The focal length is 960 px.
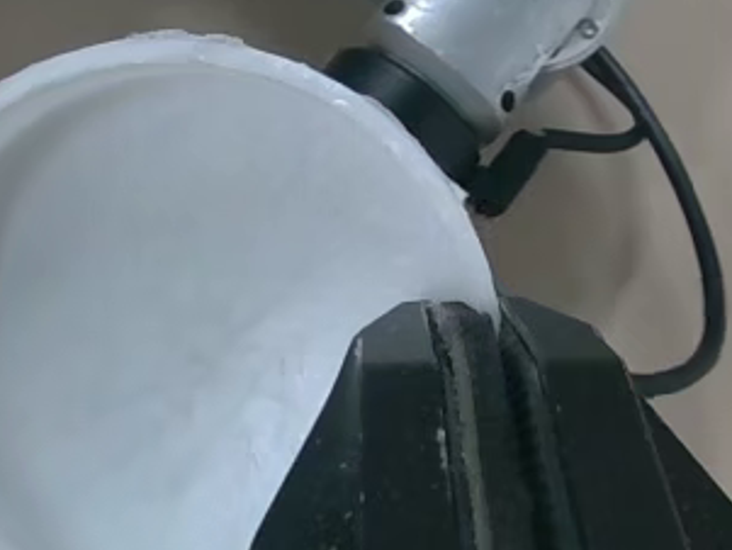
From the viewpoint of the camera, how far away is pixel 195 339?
4.56 inches

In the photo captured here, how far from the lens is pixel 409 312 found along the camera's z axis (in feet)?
0.31

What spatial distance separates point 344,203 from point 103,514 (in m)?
0.05

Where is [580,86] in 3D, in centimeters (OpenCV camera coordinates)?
(6.9, -6.1, 30.4)

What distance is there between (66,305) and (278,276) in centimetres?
2.6

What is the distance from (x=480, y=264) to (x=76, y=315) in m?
0.05

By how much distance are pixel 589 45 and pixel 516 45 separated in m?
0.02

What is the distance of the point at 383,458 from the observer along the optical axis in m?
0.07

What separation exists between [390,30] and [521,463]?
0.589ft

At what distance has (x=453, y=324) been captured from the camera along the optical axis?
9.1cm

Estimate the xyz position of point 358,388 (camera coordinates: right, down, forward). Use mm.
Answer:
(-1, 8, 73)

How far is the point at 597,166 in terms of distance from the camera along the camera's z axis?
11.74 inches

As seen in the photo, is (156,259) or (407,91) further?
(407,91)

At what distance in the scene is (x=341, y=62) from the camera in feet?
0.78

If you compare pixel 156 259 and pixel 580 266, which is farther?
pixel 580 266

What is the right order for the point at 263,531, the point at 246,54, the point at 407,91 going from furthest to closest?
1. the point at 407,91
2. the point at 246,54
3. the point at 263,531

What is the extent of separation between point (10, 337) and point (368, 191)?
0.152ft

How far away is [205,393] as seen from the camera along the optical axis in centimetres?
11.6

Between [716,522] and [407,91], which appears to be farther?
[407,91]

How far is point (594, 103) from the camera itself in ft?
1.00

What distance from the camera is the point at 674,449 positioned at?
0.236 ft

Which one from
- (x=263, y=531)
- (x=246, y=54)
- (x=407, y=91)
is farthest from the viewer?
(x=407, y=91)

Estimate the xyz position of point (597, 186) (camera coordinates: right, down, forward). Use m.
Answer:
(0.073, -0.028, 0.297)
